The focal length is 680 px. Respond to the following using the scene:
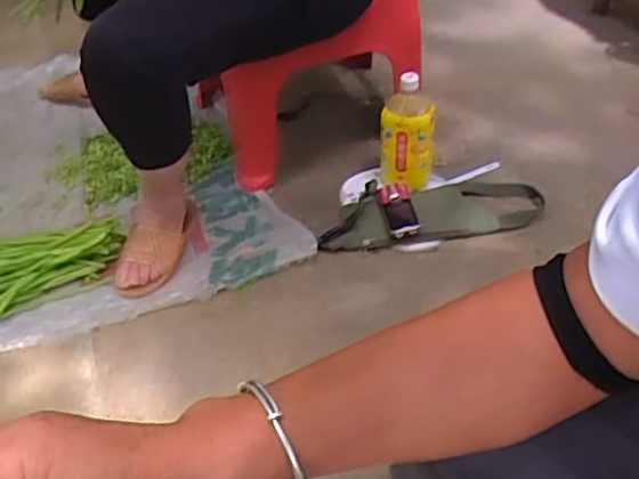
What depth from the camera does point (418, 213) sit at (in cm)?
115.2

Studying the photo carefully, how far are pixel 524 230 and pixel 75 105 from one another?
980 millimetres

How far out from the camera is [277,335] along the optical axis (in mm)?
1019

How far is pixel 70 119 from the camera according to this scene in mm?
1470

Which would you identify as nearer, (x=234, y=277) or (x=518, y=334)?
(x=518, y=334)

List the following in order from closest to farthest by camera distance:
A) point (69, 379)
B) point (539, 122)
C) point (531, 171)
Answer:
point (69, 379) → point (531, 171) → point (539, 122)

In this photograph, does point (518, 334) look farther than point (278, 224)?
No

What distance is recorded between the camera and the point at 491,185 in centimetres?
124.5

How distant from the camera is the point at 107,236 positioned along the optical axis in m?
1.098

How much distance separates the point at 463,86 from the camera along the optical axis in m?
1.469

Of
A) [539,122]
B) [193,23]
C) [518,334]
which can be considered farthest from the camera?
[539,122]

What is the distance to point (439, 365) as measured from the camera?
33.6 centimetres

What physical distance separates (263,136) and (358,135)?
0.400m

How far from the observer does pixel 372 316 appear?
1.034 m

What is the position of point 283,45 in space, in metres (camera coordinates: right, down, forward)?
(-0.054, -0.294, 1.029)

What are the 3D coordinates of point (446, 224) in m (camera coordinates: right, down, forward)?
(0.215, -0.026, 1.147)

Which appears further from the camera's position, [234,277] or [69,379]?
[234,277]

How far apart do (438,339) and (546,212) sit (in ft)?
2.950

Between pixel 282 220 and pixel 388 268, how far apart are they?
0.224 m

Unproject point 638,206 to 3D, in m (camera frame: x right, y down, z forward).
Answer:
(0.143, -0.015, 0.305)

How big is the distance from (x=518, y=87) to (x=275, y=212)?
657 mm

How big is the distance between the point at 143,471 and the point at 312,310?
0.772 meters

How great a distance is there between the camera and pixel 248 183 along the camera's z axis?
1251mm
